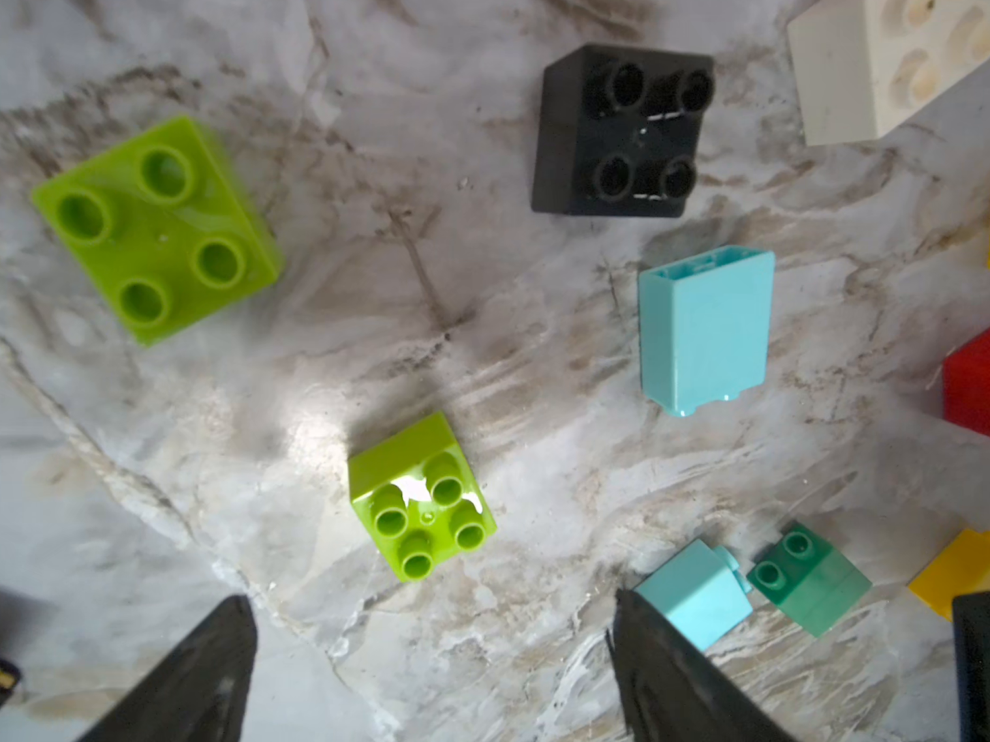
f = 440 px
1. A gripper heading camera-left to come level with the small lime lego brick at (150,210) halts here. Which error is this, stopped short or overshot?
stopped short
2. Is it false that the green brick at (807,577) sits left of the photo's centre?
yes
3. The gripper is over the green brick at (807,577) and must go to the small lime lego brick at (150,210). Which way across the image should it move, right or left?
left
